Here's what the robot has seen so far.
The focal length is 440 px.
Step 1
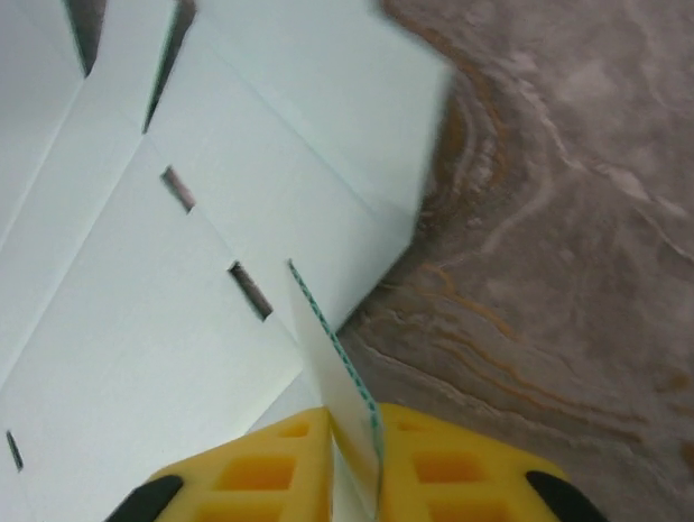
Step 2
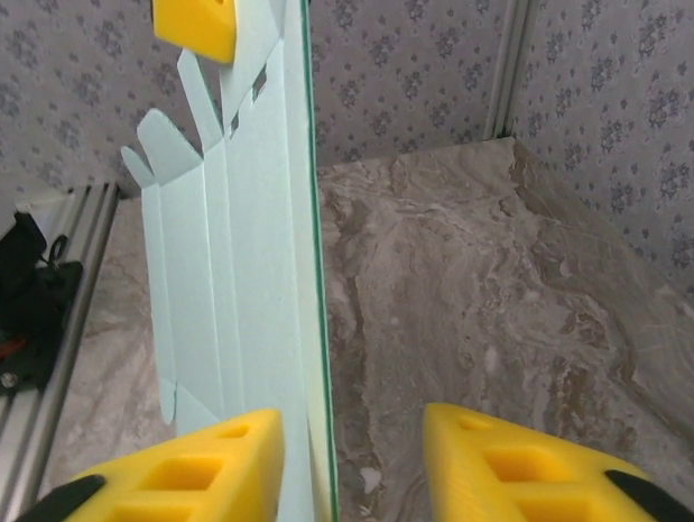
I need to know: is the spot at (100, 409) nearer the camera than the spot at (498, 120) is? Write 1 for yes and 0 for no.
1
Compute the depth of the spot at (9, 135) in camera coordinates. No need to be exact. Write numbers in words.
Six hundred eighty-one millimetres.
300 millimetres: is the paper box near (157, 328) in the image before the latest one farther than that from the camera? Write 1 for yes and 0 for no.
0
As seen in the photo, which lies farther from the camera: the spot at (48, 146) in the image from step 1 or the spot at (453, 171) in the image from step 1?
The spot at (48, 146) in the image from step 1.
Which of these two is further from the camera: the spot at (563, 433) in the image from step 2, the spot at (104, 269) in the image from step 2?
The spot at (104, 269) in the image from step 2.
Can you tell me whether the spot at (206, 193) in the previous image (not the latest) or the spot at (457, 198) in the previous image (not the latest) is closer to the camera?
The spot at (457, 198) in the previous image (not the latest).
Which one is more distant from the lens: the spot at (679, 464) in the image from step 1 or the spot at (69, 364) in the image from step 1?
The spot at (69, 364) in the image from step 1.
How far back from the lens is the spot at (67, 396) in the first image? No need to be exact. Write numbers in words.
One hundred sixty-nine millimetres.
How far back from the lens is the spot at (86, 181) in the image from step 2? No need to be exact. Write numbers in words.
Seven hundred sixty-two millimetres.
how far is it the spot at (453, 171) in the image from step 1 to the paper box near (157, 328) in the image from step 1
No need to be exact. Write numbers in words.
One hundred six millimetres.
